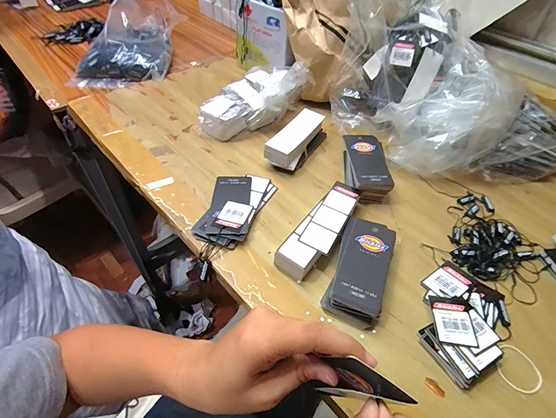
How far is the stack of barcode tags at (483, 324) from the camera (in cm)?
32.0
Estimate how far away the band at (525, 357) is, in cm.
29.8
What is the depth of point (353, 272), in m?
0.33
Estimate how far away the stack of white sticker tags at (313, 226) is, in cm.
37.9
